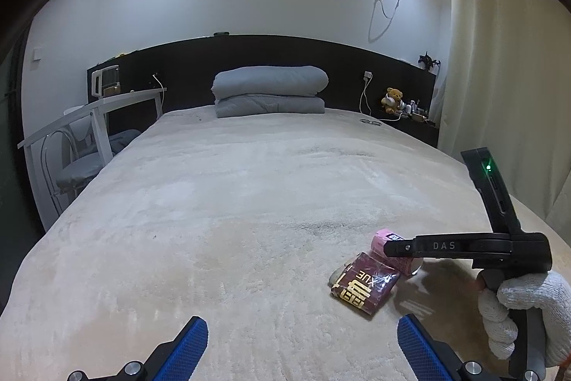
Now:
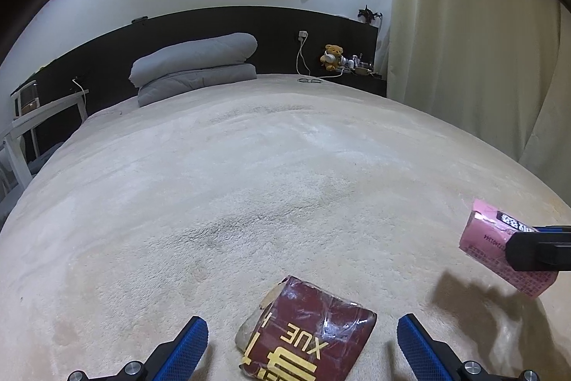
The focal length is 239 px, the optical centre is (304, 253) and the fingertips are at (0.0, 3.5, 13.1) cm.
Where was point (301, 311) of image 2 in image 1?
[366, 266]
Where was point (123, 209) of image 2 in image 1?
[248, 200]
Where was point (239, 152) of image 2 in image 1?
[326, 182]
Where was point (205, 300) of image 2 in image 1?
[311, 260]
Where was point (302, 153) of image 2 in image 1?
[368, 192]
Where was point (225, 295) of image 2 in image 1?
[322, 259]
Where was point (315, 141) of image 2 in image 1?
[375, 184]
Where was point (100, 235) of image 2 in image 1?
[234, 212]
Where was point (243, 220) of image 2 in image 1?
[334, 225]
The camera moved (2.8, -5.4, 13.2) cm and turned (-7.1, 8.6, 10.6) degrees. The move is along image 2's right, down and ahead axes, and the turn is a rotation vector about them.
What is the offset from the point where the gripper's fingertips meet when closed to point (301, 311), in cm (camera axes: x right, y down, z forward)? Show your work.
Same point in image 1: (366, 266)
Lens distortion: small
With the camera's turn undone = (366, 266) rotated by (7.1, -8.6, -10.6) degrees = (328, 228)
Parallax in y = 228 − 311 = -83 px
Pixels from centre = 228 − 253 = -25 px
Depth = (focal length × move down − pixels from centre × move ahead) ÷ parallax = (239 × (-5.4) − (-25) × 13.2) ÷ (-83) = (-1290.6 − (-330)) ÷ (-83) = -960.6 ÷ (-83) = 11.6 cm
Right of the camera = (x − centre x) × depth ÷ focal length = (301 − 304) × 11.6 ÷ 239 = -0.1 cm
Down from the camera = (y − centre y) × depth ÷ focal length = (311 − 253) × 11.6 ÷ 239 = 2.8 cm
Offset = (right, down, depth) − fingertips = (-0.1, 2.8, 11.6) − (0.0, 3.5, 13.1) = (-0.1, -0.7, -1.5) cm
Between the fingers? yes
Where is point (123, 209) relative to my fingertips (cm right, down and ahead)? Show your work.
Same point in image 1: (248, 200)
Lens distortion: too large to triangulate
Depth ≈ 18.6 cm
Right of the camera ≈ -18.1 cm
Down from the camera ≈ -4.4 cm
Offset = (right, down, depth) − fingertips = (-18.1, -4.4, 18.6) − (0.0, 3.5, 13.1) = (-18.1, -7.9, 5.5) cm
Between the fingers? no
